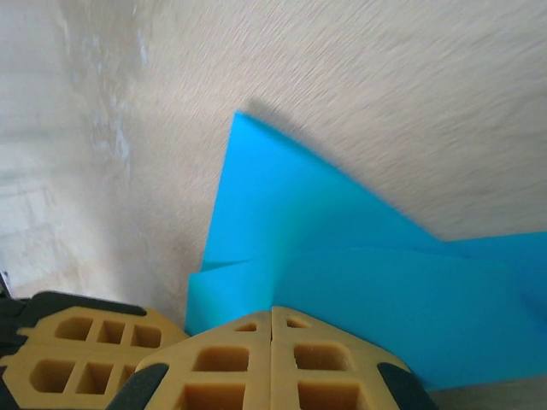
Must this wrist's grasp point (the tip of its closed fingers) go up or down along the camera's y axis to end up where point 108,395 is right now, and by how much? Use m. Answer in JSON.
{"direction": "down", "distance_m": 0.022}

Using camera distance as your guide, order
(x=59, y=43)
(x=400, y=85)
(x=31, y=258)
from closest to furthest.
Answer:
(x=400, y=85) → (x=59, y=43) → (x=31, y=258)

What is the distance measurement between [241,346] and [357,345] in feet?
0.080

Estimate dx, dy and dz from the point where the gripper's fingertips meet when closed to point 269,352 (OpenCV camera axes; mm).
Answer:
(-1, -4, -26)

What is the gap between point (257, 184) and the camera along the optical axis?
84 mm

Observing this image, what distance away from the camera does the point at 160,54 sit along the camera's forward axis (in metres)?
0.105

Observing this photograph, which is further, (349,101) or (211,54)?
(211,54)

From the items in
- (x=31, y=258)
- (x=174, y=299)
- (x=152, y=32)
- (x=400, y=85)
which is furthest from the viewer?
(x=31, y=258)

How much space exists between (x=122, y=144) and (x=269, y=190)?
0.086m

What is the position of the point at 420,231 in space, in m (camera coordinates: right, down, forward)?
(0.027, 0.005, 0.060)

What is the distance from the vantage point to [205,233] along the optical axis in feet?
0.362

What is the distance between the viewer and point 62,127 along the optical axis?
0.619 ft

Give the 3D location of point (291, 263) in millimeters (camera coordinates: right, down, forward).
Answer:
(5, 15, 84)

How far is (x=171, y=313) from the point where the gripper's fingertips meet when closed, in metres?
0.068

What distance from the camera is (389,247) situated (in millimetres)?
65

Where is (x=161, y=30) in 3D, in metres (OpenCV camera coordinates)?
(-0.034, -0.053, 0.102)

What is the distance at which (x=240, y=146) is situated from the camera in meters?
0.085

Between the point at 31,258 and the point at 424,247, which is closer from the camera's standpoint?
the point at 424,247

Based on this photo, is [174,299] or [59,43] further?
[59,43]

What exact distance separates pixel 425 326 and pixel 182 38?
0.310ft

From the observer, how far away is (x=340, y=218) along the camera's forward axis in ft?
0.231

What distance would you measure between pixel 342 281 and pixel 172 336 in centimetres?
8.0

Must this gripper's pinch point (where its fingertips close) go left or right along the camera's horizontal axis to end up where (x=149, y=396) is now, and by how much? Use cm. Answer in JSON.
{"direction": "left", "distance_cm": 2.0}

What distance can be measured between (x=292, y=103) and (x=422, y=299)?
4.7 centimetres

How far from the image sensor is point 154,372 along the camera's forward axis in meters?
0.061

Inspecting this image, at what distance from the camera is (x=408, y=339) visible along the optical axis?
65mm

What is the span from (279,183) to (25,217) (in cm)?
36.0
